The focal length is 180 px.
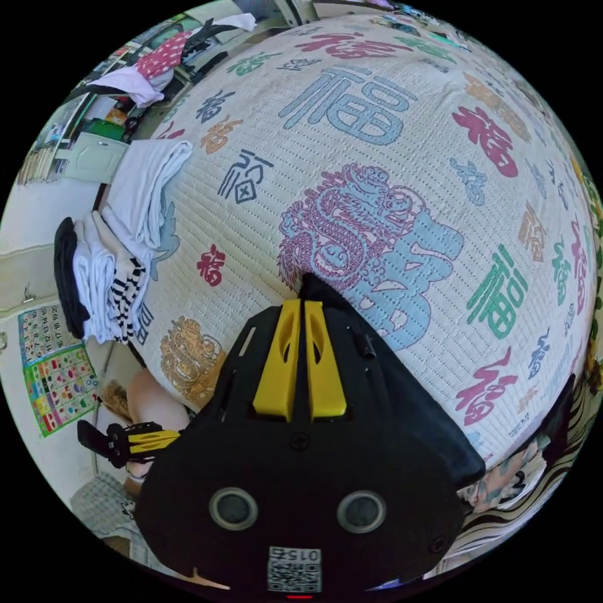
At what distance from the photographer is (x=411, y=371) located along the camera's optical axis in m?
0.126

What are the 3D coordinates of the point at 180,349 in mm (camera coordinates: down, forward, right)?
(56, 192, -158)

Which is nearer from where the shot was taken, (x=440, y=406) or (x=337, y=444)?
(x=337, y=444)

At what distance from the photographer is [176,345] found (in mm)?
193

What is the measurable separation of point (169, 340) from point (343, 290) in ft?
0.743

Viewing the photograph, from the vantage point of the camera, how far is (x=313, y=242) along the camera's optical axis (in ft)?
0.425

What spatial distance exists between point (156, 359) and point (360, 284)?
29.6 cm

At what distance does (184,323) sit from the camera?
18.1cm

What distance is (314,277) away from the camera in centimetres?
13.1

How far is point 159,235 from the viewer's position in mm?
170

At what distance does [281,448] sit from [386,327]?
113 millimetres

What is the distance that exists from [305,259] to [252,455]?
0.406 ft

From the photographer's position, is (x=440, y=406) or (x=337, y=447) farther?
(x=440, y=406)

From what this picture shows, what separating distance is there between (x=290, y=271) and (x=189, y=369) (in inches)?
7.28

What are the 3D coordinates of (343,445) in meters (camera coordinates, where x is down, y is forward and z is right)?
(0.043, 0.043, 0.013)

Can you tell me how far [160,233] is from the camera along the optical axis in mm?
169

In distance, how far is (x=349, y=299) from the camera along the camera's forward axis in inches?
5.11

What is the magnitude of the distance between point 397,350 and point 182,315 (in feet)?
0.739

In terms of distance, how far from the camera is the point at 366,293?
125 mm

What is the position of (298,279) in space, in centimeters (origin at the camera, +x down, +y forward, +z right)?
(-2.1, 13.8, -0.3)

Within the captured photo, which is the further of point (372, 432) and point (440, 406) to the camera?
point (440, 406)
